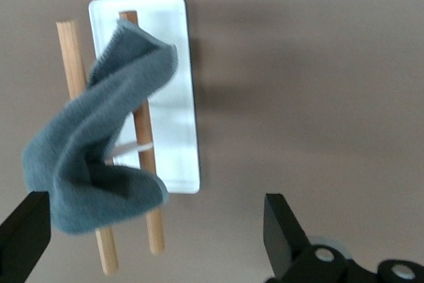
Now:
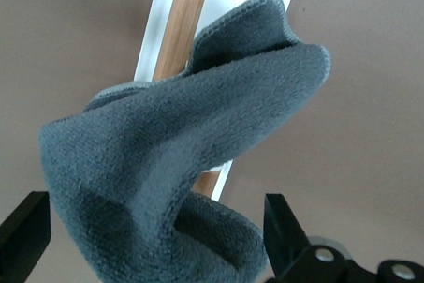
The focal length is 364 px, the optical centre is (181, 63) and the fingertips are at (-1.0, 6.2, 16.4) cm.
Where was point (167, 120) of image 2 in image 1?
[72, 122]
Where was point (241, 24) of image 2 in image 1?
[116, 49]
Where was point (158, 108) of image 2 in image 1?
[67, 117]
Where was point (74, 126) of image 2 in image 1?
[31, 142]
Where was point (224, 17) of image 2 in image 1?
[107, 48]
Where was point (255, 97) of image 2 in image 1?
[121, 94]
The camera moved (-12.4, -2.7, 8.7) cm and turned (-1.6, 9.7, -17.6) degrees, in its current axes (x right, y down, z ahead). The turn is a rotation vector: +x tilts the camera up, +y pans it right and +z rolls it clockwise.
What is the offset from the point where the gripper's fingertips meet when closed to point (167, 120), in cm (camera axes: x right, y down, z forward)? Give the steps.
Match in image 1: (72, 122)
Lens distortion: small
Without the rotation = (72, 122) rotated by (1.6, -9.7, 17.6) degrees = (-11, 68)
Shift in x = -11 - 167 = -178 px
Pixels from centre = -11 - 181 = -192 px
Depth = (focal length * move right - pixels from centre * move ahead) / shift = (364 * (-12.4) - (-192) * 8.7) / (-178) = (-4513.6 - (-1670.4)) / (-178) = -2843.2 / (-178) = 16.0 cm
Right of the camera = (x - centre x) * depth / focal length = (167 - 181) * 16.0 / 364 = -0.6 cm
Down from the camera = (y - centre y) * depth / focal length = (120 - 63) * 16.0 / 364 = 2.5 cm
Offset = (right, down, depth) - fingertips = (-0.6, 2.5, 16.0) - (-1.0, 6.2, 16.4) = (0.4, -3.7, -0.4) cm
Is that point where the fingertips would close? no
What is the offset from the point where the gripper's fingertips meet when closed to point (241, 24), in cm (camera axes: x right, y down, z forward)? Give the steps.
Match in image 1: (116, 49)
Lens distortion: small
Without the rotation = (116, 49) rotated by (1.6, -9.7, 17.6) degrees = (60, 8)
Shift in x = 60 - 241 = -181 px
Pixels from centre = 60 - 181 = -121 px
Depth = (focal length * move right - pixels from centre * move ahead) / shift = (364 * (-12.4) - (-121) * 8.7) / (-181) = (-4513.6 - (-1052.7)) / (-181) = -3460.9 / (-181) = 19.1 cm
Right of the camera = (x - centre x) * depth / focal length = (241 - 181) * 19.1 / 364 = 3.1 cm
Down from the camera = (y - centre y) * depth / focal length = (24 - 63) * 19.1 / 364 = -2.0 cm
Offset = (right, down, depth) - fingertips = (3.1, -2.0, 19.1) - (-1.0, 6.2, 16.4) = (4.1, -8.2, 2.7) cm
Is that point where the fingertips would close? no
